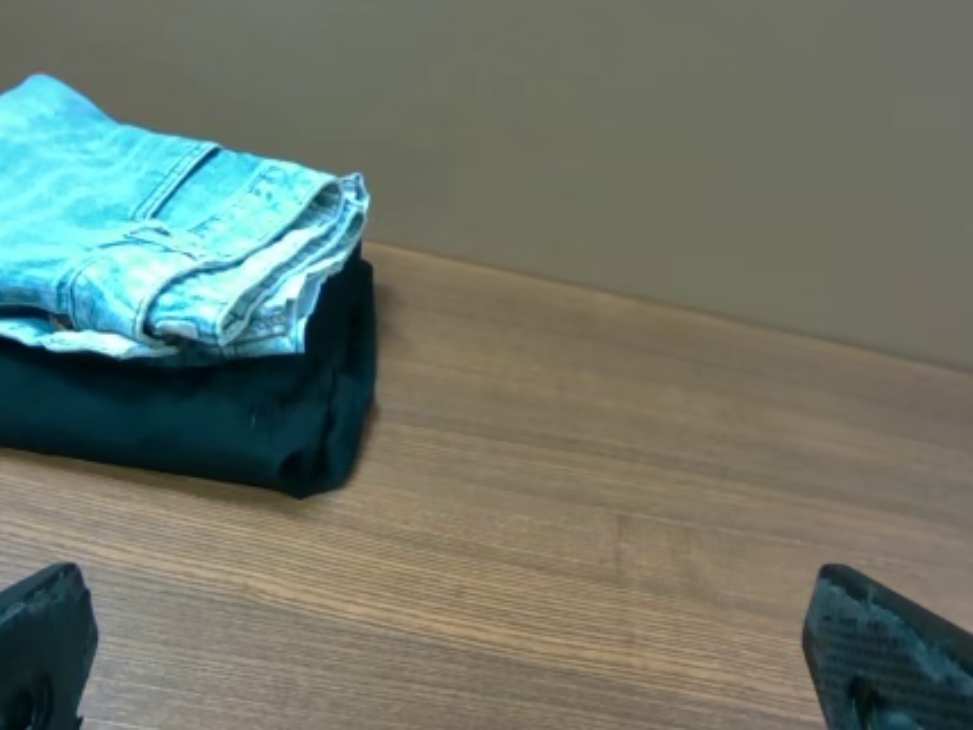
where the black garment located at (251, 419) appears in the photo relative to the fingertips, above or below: Above.
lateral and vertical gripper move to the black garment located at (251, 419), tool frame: Left by 9 centimetres; down by 11 centimetres.
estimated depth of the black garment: 34 centimetres.
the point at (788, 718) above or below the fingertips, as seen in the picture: Below.
